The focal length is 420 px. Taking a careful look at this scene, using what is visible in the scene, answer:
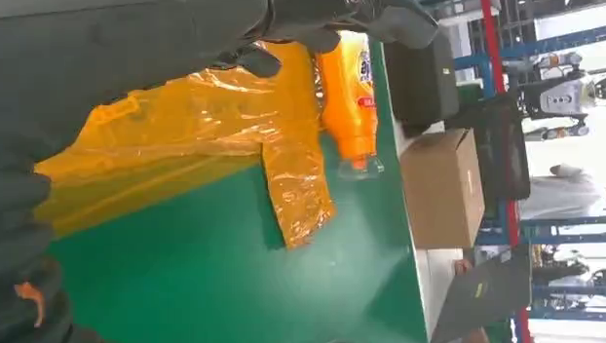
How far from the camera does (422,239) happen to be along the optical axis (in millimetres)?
822

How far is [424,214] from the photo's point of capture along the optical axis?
0.809 metres

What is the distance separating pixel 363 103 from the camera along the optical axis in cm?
48.9

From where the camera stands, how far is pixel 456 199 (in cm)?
77.4

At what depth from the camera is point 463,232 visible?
0.780 m

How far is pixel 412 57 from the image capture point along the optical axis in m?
0.794

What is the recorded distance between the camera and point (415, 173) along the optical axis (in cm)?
80.3
